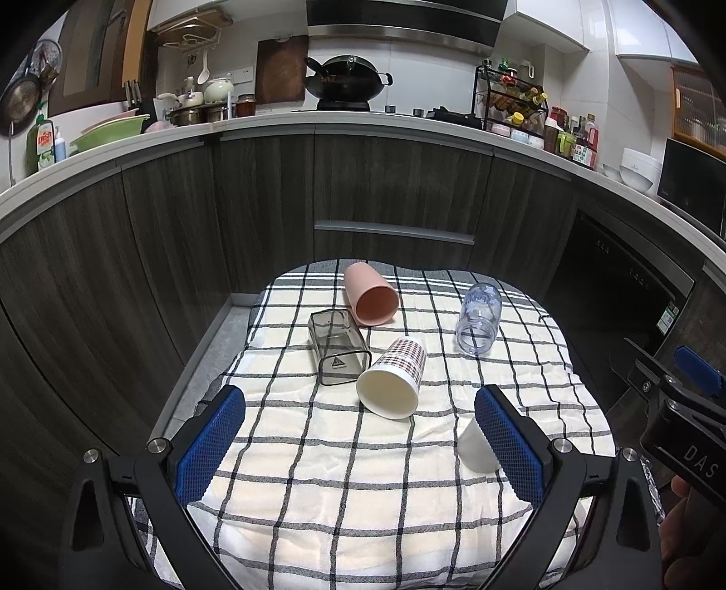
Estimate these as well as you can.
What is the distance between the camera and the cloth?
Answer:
23.6 cm
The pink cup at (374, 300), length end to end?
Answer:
11.3 cm
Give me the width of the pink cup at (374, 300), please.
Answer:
7.1 cm
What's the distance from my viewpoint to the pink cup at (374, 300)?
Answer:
46.7 cm
